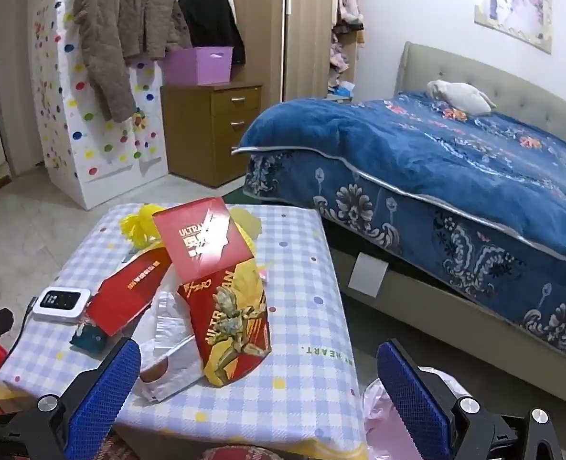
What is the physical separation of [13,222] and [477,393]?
2.50 meters

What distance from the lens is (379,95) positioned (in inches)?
93.77

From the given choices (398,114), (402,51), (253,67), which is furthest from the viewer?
(402,51)

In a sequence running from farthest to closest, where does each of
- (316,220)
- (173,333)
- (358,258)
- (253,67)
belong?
(253,67), (358,258), (316,220), (173,333)

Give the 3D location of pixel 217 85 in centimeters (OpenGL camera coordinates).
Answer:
(-32.1, 75.6, -137.3)

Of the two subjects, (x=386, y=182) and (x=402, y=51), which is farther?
(x=402, y=51)

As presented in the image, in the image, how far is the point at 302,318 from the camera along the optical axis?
0.37 metres

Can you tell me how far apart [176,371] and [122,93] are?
55.57 inches

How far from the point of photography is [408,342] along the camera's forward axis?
84.1cm

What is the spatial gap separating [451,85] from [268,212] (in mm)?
1895

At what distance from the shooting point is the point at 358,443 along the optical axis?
9.58 inches

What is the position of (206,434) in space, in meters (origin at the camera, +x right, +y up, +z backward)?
(-0.072, -0.197, -0.229)

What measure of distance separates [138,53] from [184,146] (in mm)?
642

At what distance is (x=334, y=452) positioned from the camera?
23.2cm

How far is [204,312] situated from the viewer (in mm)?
266

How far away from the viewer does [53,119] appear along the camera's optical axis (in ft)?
4.02

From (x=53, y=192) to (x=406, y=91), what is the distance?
110.40 inches

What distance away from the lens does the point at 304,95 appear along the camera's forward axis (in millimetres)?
1801

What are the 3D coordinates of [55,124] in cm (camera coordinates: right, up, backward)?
(-126.5, 65.0, -123.2)

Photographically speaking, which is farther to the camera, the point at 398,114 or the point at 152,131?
the point at 152,131

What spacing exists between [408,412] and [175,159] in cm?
188.6

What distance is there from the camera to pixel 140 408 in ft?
0.78

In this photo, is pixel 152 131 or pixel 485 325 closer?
pixel 485 325
